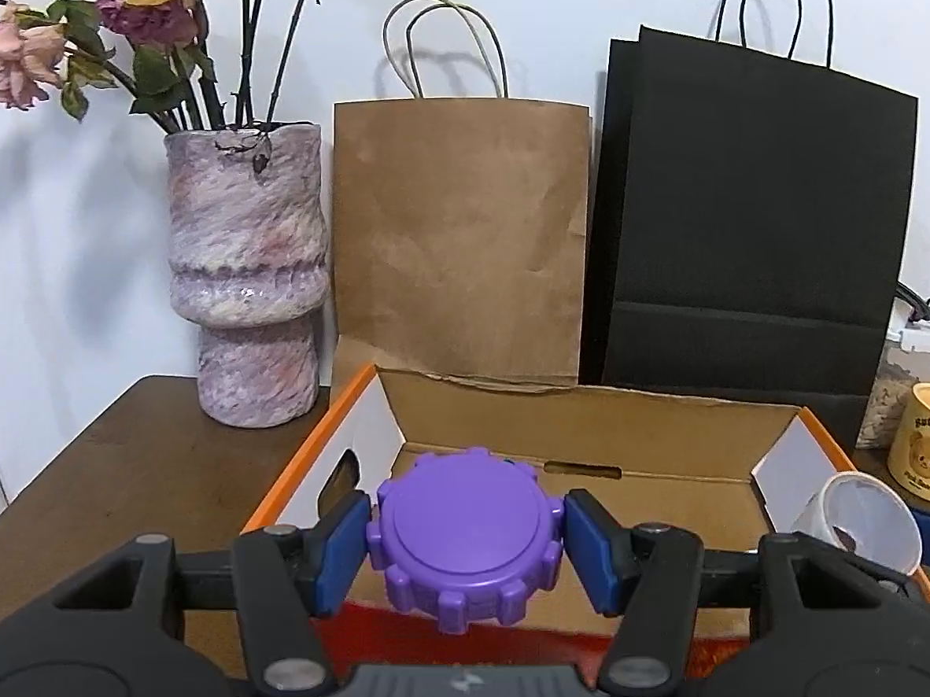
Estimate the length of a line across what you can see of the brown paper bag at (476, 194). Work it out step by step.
Real span ≈ 20.8 cm
Edges: (332, 194), (586, 194)
Span in the image = 586 − 332 = 254 px
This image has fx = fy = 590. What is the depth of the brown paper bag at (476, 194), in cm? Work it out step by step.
Depth = focal length × real span ÷ span in the image = 590 × 20.8 ÷ 254 = 48.3 cm
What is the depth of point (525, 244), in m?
0.448
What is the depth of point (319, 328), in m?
0.517
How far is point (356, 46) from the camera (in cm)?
45.4
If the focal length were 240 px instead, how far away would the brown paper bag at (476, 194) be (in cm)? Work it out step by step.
Depth = focal length × real span ÷ span in the image = 240 × 20.8 ÷ 254 = 19.7 cm
